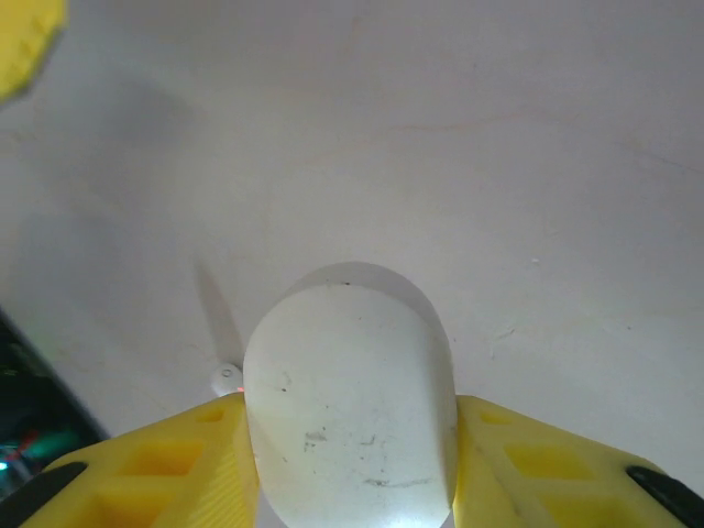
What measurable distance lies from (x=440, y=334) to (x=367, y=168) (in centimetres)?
9.8

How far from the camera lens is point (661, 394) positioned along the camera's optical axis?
0.416ft

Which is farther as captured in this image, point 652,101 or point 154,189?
point 154,189

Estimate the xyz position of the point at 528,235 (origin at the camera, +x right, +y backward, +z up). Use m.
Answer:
(0.059, -0.141, 0.009)

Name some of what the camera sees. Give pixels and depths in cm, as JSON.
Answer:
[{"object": "white case", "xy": [350, 364], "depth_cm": 7.7}]

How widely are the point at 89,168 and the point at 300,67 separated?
16.6 centimetres

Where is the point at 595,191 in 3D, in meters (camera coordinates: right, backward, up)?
(0.075, -0.130, 0.022)

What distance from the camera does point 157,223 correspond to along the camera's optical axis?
9.32 inches

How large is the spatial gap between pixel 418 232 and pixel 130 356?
0.664 ft

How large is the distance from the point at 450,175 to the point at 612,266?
0.059 meters

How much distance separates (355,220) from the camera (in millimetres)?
173

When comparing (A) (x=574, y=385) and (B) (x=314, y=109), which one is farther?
(B) (x=314, y=109)

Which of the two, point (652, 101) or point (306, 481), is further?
point (652, 101)

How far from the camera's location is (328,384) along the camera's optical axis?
7.8 cm

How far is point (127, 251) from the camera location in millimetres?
253

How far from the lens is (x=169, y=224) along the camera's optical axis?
0.759 ft

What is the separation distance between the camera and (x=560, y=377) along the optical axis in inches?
5.53

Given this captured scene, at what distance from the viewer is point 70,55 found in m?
0.263
